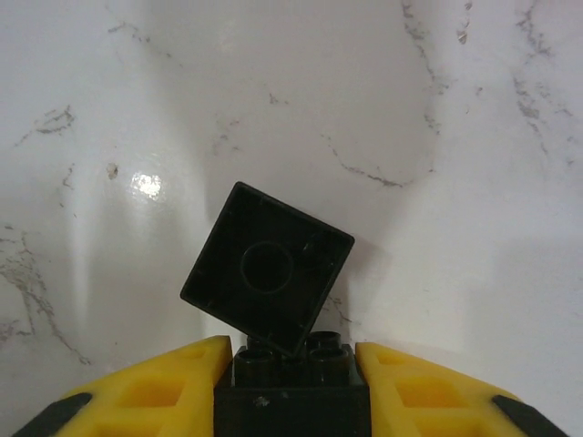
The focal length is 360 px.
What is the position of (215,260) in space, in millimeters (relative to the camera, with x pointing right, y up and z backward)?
(-18, -9, -84)

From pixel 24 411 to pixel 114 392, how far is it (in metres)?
0.08

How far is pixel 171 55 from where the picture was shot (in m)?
0.12

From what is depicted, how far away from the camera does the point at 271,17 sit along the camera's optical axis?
0.372 feet

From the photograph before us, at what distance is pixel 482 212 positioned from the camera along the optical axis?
0.339 feet

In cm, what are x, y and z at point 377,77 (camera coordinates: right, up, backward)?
(2.6, 4.4, -10.9)

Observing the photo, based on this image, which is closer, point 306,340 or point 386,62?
point 306,340

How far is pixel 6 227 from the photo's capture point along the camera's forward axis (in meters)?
0.12

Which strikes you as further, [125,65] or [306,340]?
[125,65]

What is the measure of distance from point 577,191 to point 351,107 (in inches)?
2.72

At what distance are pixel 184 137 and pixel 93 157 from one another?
0.03 meters

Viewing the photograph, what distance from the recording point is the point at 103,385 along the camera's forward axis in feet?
0.22

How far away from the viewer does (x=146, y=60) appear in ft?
0.38

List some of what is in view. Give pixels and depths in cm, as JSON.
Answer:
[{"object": "black lego", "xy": [291, 391], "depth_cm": 7.2}]

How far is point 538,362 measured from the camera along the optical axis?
9.9 centimetres

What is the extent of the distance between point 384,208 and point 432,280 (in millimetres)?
25

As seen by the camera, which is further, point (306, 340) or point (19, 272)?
point (19, 272)

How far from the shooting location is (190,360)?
0.08 metres
